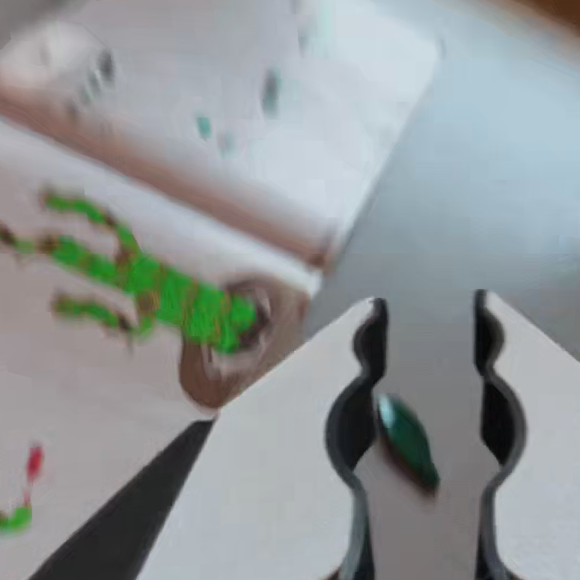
The spot at pixel column 444, row 427 sits 27.4 cm from the camera.
The distance from the camera to the spot at pixel column 467, row 97 comes out to 38.4 cm.
The z-distance from the camera to the spot at pixel column 520, row 212 is 34.5 cm.
The spot at pixel column 554, row 391 and the spot at pixel column 394, row 260 differ in depth, and the closer of them is the spot at pixel column 554, row 391.
From the lens, the spot at pixel column 255, row 478 is about 8.6 cm away.
